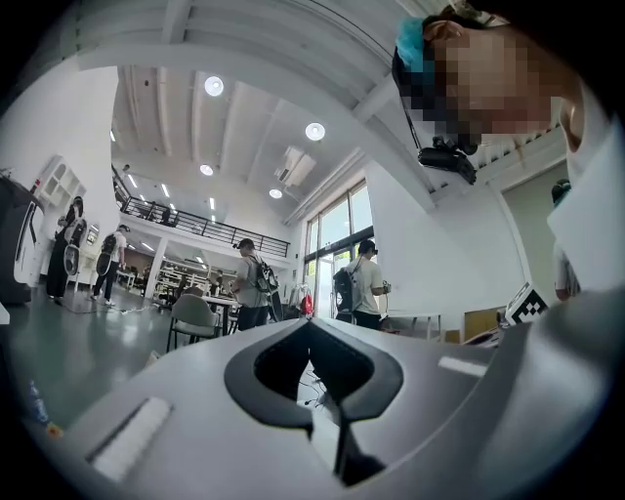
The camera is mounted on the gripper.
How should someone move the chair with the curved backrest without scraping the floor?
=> Lift it by its frame
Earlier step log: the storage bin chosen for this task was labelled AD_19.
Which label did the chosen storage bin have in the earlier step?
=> AD_19
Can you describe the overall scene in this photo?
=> A fisheye view shows a bright, high-ceilinged indoor space with white walls, round ceiling lights and an upper level behind a railing. Several people stand around the room, some wearing backpacks, while a person with a blurred face leans in close at the upper right. Dark gripper jaws are in the foreground over a grey surface.
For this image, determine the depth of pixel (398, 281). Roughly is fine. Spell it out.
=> two hundred thirty-one centimetres
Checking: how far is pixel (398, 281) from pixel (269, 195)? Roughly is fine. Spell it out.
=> six hundred eighty-seven centimetres
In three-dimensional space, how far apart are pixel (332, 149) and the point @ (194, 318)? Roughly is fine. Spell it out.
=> five hundred sixty centimetres
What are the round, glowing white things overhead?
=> They are ceiling lights.
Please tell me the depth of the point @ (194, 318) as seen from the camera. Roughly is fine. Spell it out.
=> one hundred seven centimetres
